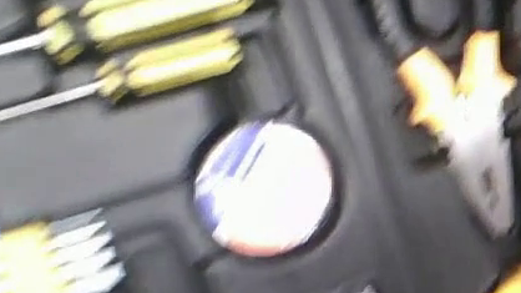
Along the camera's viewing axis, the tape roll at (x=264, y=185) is 24.7 cm out.
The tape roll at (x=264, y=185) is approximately 5.5 cm in width.
